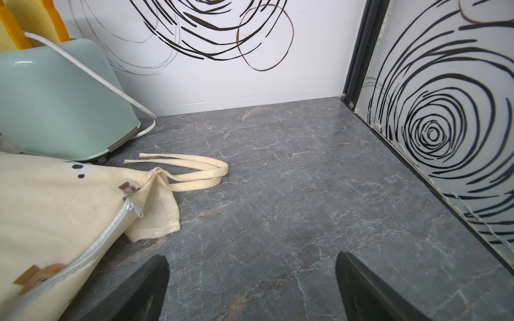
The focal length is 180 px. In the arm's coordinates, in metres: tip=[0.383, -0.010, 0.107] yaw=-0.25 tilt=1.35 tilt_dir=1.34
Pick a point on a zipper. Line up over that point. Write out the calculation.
Zipper: pixel (91, 249)
Going straight down, the gripper lands at: (261, 313)
Offset right in the image: about -0.145 m
Offset up in the image: about 0.032 m
Image right, in the arm's axes = (cos(yaw), sin(yaw)) = (cos(-0.25), sin(-0.25)) = (0.969, -0.247)
Image up, in the arm's axes = (-sin(yaw), cos(yaw)) = (0.247, 0.969)
Move = offset right * image right + offset up * image up = -0.145 * (0.969, -0.247) + 0.032 * (0.247, 0.969) = (-0.133, 0.067) m
New position = tip + move = (0.383, -0.010) + (-0.133, 0.067) = (0.250, 0.057) m
Length of the move = sqrt((-0.133)^2 + 0.067^2) = 0.149 m
Lined up before moving (within 0.02 m)? 0.149 >= 0.02, so no
